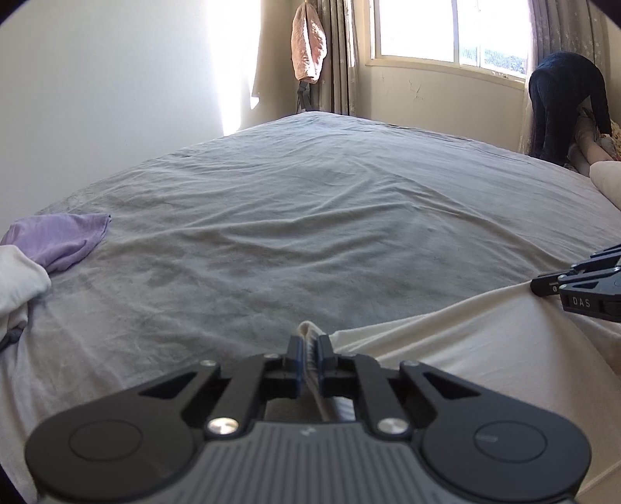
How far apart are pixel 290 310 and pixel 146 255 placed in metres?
0.178

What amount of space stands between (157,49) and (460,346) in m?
1.651

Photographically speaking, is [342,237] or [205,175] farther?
[205,175]

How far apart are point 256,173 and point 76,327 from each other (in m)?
0.400

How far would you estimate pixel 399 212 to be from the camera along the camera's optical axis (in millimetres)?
346

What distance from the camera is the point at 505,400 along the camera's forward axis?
0.197 ft

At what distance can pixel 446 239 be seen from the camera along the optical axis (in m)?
0.293

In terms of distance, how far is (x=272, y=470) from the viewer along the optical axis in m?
0.046

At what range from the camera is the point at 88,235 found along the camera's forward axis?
0.979ft

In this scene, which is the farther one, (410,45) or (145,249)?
(410,45)

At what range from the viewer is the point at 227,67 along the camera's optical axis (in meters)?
1.434

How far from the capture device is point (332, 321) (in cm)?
19.6

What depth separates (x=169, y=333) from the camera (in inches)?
7.32

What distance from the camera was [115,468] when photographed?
0.125 ft

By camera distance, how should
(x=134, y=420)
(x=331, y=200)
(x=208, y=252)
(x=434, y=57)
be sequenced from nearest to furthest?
(x=134, y=420), (x=208, y=252), (x=331, y=200), (x=434, y=57)

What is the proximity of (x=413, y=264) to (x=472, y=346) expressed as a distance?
10.6cm

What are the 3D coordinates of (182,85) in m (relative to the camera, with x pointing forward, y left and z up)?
(1.212, 0.677, 1.009)

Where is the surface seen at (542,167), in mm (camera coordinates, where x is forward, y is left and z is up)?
(770, -880, 400)

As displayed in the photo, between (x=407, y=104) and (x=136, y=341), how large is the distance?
240.1cm

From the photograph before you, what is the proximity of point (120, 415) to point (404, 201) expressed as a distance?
1.272ft

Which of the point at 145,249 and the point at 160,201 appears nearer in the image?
the point at 145,249

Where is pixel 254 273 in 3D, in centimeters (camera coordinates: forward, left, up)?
(24.5, 4.6, 0.0)

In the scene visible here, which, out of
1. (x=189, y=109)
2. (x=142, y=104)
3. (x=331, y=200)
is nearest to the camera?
(x=331, y=200)
